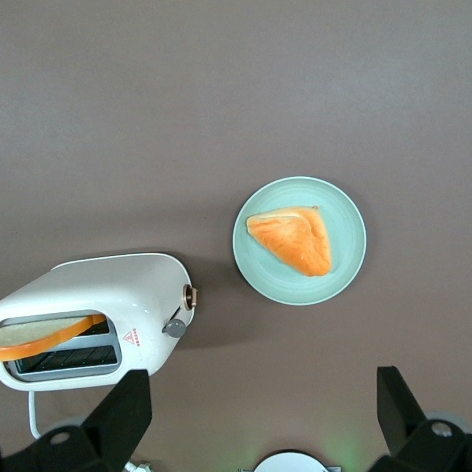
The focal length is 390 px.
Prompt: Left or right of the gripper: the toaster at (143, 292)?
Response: Left.

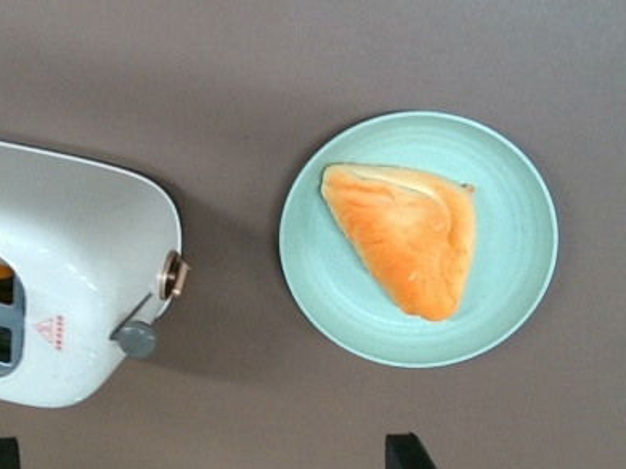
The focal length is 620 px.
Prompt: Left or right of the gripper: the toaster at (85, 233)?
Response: Left.

